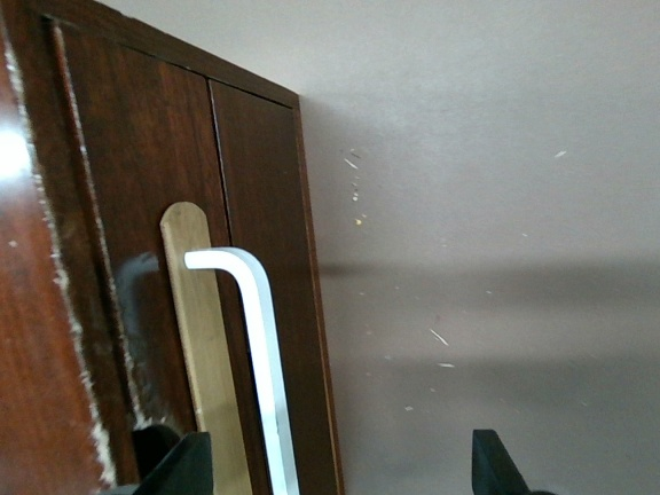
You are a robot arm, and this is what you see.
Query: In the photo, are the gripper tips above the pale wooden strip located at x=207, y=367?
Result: No.
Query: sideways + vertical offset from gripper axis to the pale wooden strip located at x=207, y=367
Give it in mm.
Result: To line the gripper up with the pale wooden strip located at x=207, y=367 in its own frame, it should move 58 millimetres to the left and 23 millimetres up.
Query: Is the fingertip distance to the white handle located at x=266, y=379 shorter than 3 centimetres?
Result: no
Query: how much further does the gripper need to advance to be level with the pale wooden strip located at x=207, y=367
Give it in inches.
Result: I'd say 1 inch.
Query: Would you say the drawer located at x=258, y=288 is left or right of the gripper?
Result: Left for the drawer located at x=258, y=288.
